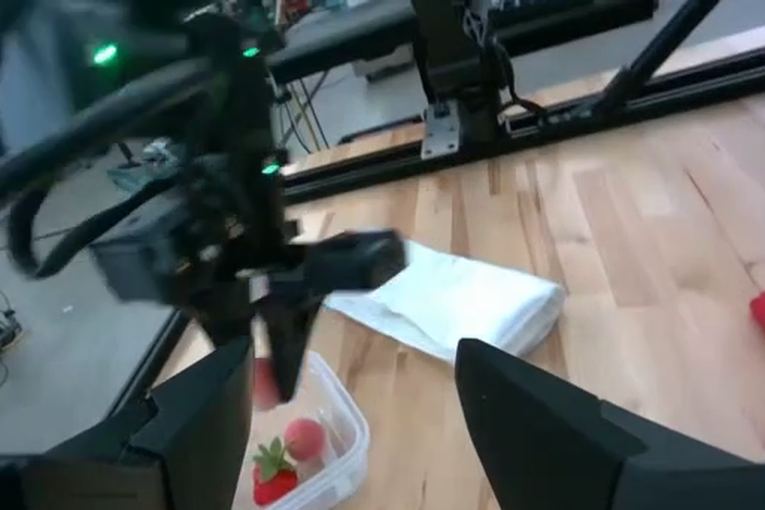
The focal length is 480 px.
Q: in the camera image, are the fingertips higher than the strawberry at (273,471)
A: Yes.
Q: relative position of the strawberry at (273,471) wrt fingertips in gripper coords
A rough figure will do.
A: Left 39 millimetres, down 196 millimetres, forward 178 millimetres.
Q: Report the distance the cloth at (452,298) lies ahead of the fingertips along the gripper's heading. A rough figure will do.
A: 289 millimetres.
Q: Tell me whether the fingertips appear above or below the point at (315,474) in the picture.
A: Above.
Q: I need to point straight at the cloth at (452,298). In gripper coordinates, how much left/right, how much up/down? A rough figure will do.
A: Right 110 millimetres, down 108 millimetres.
